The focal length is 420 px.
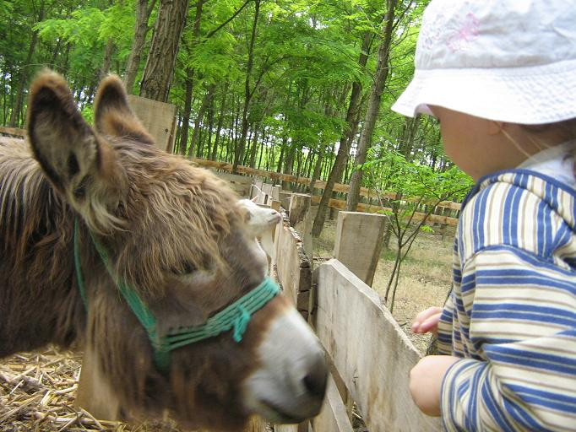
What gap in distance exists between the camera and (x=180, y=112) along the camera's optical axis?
49.8ft

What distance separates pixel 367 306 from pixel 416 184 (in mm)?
3871

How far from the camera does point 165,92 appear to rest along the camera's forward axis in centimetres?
454

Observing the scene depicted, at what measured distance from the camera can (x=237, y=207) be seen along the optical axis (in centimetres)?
171

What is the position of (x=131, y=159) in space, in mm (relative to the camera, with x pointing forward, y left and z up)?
(1667, 621, 226)

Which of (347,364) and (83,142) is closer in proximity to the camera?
(83,142)

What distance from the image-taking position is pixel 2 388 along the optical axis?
2994mm

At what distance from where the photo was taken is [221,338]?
149 cm

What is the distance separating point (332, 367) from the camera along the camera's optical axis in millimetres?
2488

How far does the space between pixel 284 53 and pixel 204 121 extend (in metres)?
16.1

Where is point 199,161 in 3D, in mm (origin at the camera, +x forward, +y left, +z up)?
(13117, 2753, 1699)

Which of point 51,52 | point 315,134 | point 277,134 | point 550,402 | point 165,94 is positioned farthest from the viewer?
point 51,52

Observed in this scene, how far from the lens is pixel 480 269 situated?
2.68 ft

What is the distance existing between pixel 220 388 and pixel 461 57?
4.25ft

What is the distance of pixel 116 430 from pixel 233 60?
31.6ft

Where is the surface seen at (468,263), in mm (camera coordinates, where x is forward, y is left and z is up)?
(878, -376, -100)

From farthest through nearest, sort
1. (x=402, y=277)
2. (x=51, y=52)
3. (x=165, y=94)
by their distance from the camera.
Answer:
(x=51, y=52) → (x=402, y=277) → (x=165, y=94)

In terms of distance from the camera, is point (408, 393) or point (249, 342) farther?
point (249, 342)

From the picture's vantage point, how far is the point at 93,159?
1.39 meters

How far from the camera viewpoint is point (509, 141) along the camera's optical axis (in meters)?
1.01

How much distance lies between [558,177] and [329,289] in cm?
149

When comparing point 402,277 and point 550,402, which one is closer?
point 550,402

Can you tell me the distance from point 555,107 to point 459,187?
414cm
